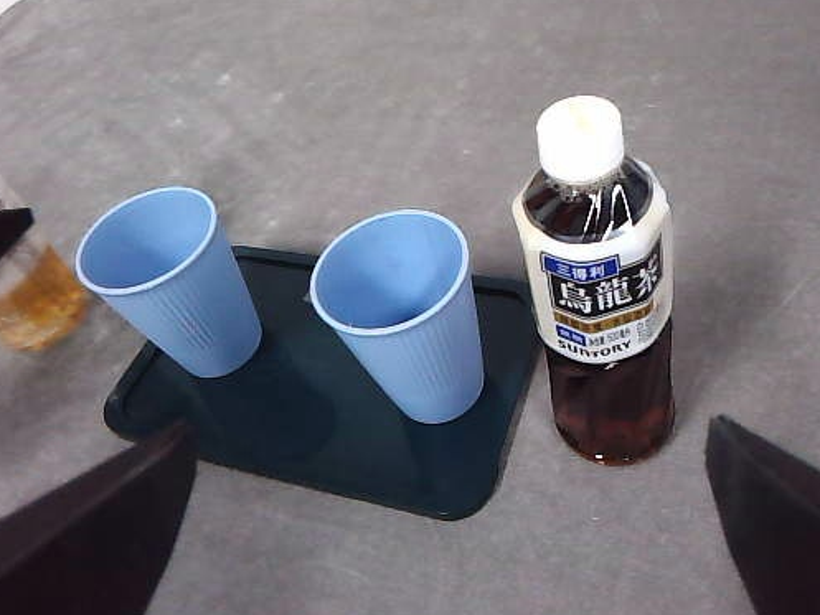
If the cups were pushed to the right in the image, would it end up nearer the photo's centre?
yes
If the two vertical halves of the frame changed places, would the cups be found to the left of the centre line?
no
